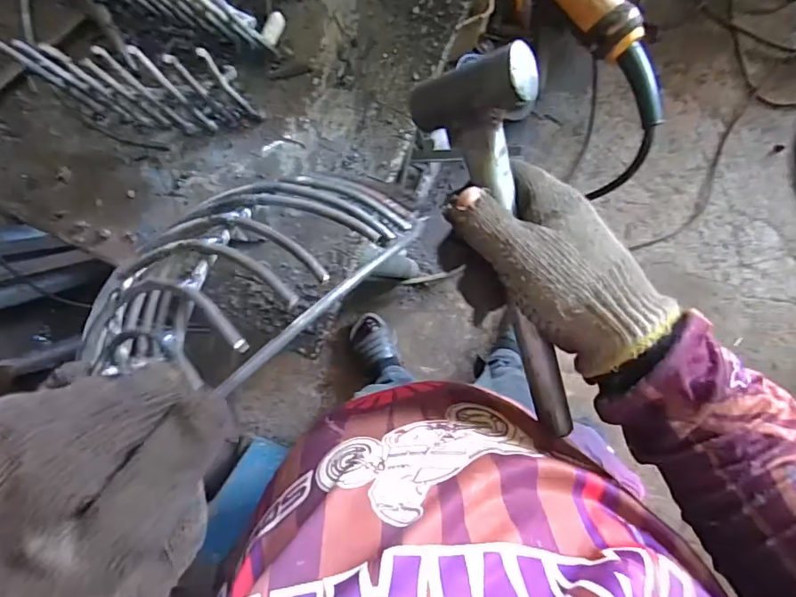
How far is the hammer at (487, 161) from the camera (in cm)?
31.0
